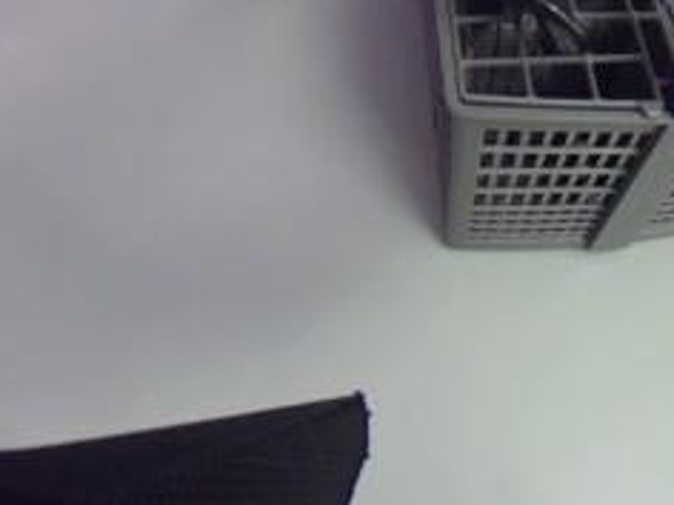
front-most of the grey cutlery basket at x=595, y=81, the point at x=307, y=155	the grey cutlery basket at x=595, y=81
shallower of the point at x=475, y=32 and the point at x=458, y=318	the point at x=475, y=32
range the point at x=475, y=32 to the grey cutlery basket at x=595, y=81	39mm
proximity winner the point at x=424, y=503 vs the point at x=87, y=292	the point at x=424, y=503
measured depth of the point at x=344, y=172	307mm
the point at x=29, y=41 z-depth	372mm
